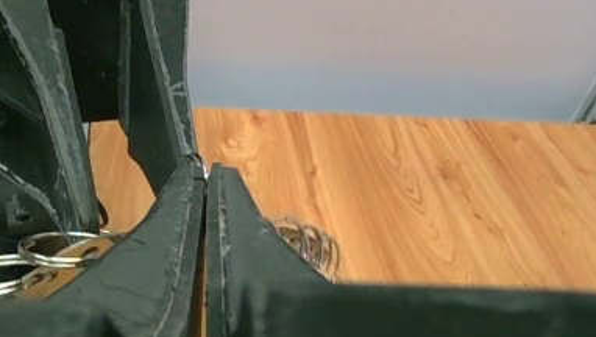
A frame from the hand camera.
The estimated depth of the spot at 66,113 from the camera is 16.3 cm.
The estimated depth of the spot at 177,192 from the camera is 12.5 cm.
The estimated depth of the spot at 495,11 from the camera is 88.6 cm.
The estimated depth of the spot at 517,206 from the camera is 82.5 cm.
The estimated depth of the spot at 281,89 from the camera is 90.4 cm.
